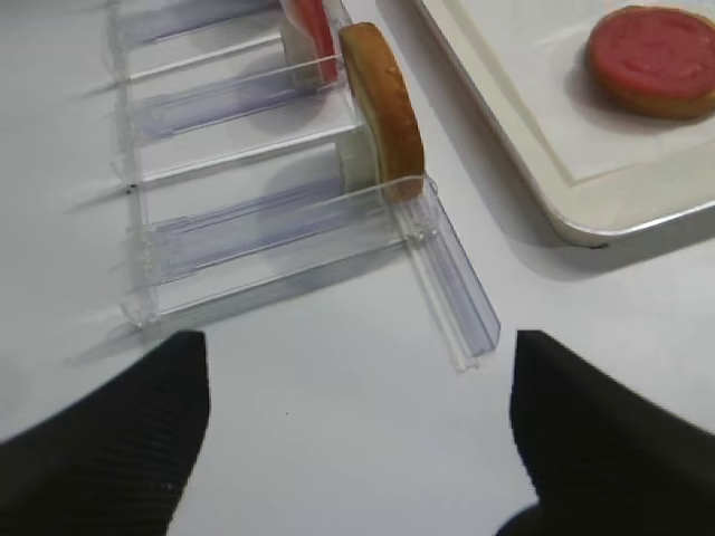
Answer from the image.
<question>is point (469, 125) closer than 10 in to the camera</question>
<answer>no</answer>
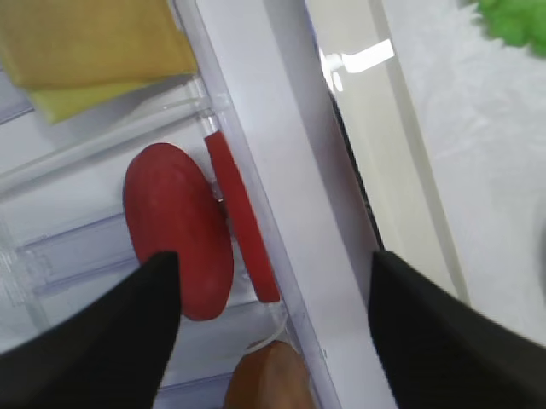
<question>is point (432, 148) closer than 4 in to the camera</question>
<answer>no</answer>
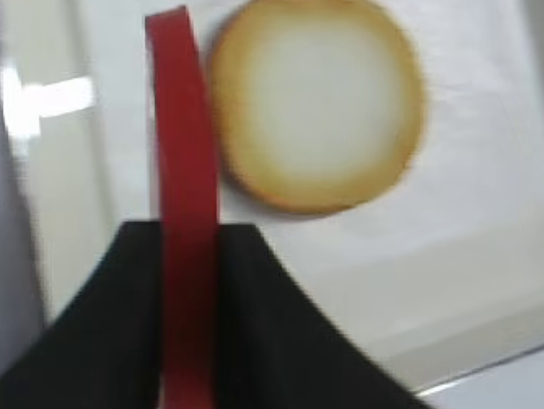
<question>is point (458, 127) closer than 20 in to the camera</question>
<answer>yes</answer>
